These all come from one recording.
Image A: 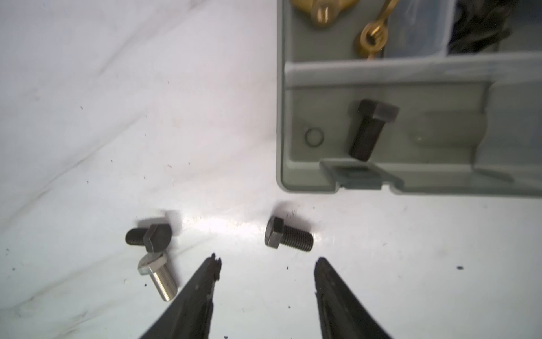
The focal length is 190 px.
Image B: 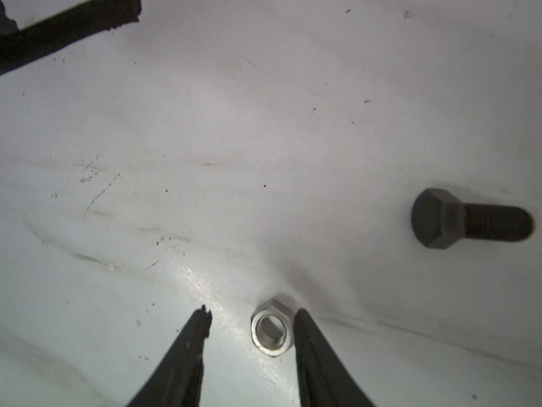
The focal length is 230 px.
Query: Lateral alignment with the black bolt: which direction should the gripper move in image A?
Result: left
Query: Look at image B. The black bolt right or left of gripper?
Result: right
